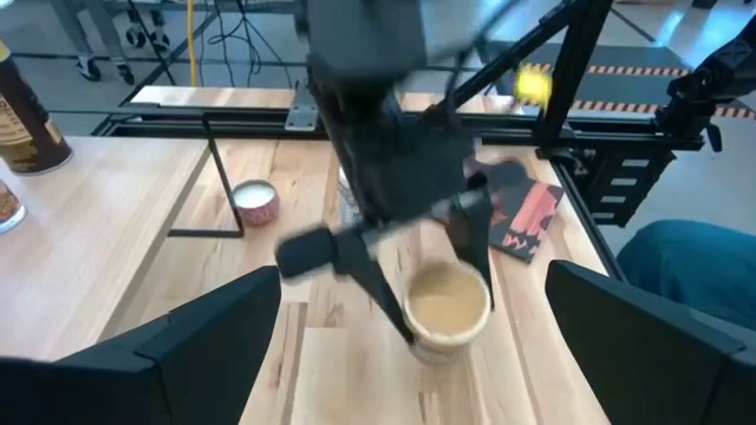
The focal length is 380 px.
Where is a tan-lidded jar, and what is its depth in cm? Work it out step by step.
Location: (447, 296)
Endpoints: (404, 315), (491, 307)
Size in the image = sqrt((491 - 404)**2 + (315 - 307)**2) = 87 px
True size ~ 5.8 cm
Distance from the camera = focal length * true size / size in the image = 380 * 5.8 / 87 = 25.3 cm
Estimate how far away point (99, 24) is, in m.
2.11
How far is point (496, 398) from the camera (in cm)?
36.2
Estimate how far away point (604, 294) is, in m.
0.08
